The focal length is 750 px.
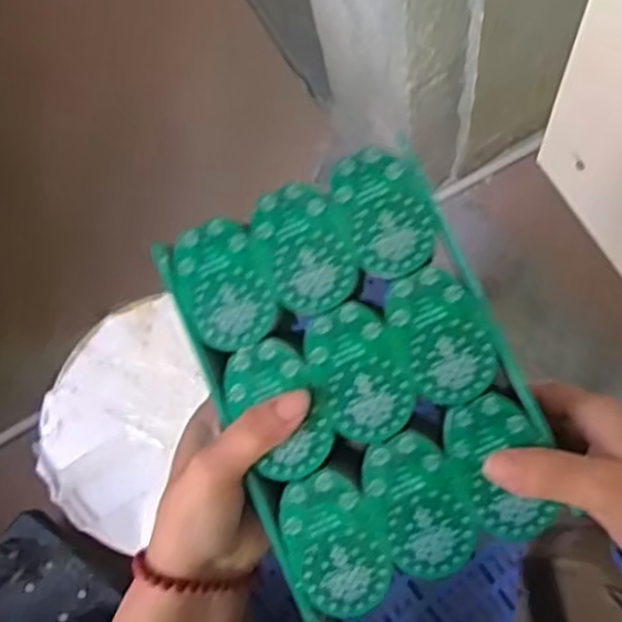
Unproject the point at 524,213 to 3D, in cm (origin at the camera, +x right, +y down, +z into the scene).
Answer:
(42.0, -19.3, 144.3)

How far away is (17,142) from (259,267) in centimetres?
161.8

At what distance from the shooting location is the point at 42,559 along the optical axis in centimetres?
135.8

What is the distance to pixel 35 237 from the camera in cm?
182.7

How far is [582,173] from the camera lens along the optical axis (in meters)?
0.790

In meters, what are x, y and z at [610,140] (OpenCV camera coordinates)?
(0.297, -0.169, 0.717)

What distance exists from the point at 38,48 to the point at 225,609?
175.2 centimetres

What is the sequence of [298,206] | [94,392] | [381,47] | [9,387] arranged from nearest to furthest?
1. [298,206]
2. [94,392]
3. [381,47]
4. [9,387]

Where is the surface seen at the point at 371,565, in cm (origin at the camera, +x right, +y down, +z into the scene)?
(3.0, 12.3, 36.4)

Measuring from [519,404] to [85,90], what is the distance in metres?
1.765

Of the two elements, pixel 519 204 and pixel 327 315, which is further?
pixel 519 204

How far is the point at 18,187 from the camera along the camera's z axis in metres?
1.832

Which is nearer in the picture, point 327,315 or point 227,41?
point 327,315

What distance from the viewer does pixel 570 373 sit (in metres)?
1.436

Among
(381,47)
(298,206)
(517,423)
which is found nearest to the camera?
(517,423)

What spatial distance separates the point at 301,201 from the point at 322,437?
0.123m

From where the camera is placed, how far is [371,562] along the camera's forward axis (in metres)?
0.364

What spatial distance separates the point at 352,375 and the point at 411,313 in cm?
4.3

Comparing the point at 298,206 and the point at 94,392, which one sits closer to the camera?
the point at 298,206

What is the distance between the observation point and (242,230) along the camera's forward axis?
40.3cm

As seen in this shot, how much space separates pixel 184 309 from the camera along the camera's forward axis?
40.0 cm

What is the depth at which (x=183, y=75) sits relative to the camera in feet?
6.438

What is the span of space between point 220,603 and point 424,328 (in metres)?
0.176
